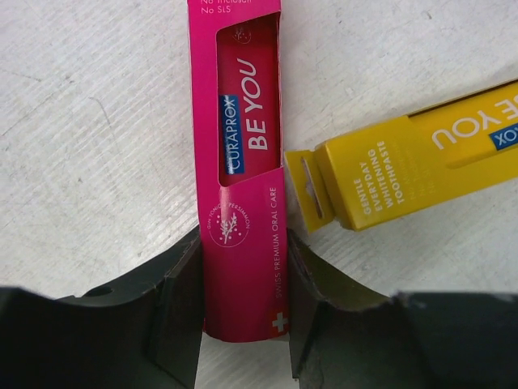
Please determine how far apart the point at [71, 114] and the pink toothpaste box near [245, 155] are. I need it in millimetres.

105 millimetres or so.

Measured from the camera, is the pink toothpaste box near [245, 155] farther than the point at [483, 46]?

no

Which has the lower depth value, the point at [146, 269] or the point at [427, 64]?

The point at [146, 269], it seems.

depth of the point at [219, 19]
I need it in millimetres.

122 millimetres.

